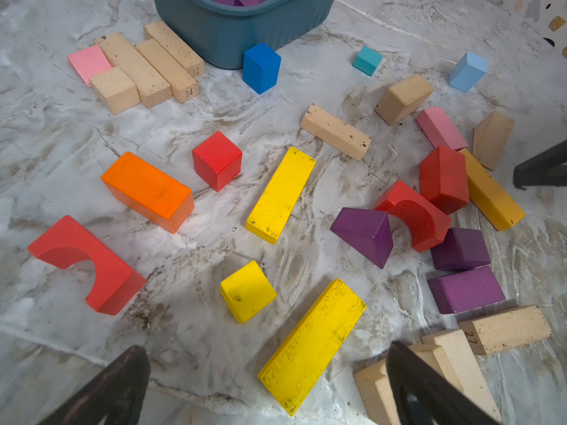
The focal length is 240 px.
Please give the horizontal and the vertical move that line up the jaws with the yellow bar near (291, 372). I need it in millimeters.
right 15; down 64

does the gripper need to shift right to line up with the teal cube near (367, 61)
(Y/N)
Y

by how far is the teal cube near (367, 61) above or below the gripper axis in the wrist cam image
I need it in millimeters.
up 119

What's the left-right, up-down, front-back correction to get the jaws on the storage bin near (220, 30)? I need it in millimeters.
left 44; up 136; forward 215

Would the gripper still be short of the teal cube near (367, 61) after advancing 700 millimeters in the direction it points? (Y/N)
N

